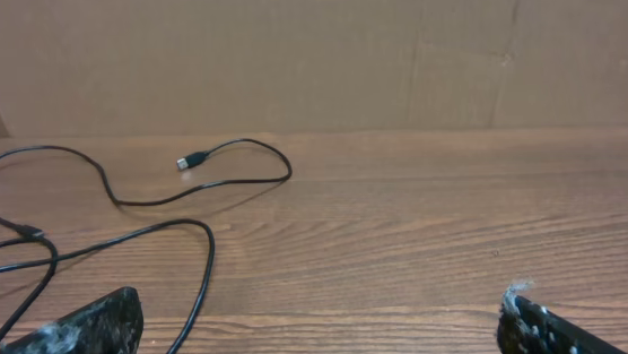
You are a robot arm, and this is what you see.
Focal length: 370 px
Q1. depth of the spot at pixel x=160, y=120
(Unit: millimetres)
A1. Its depth is about 609 millimetres.

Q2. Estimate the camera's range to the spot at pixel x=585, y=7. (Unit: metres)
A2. Close to 0.532 metres.

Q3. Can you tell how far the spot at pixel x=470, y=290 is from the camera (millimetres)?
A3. The spot at pixel x=470, y=290 sits about 312 millimetres away.

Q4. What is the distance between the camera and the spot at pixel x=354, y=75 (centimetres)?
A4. It's roughly 57.6 centimetres from the lens.

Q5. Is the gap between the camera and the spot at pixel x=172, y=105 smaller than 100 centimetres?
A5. Yep

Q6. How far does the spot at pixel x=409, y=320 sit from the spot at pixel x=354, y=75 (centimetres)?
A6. About 39.9 centimetres.

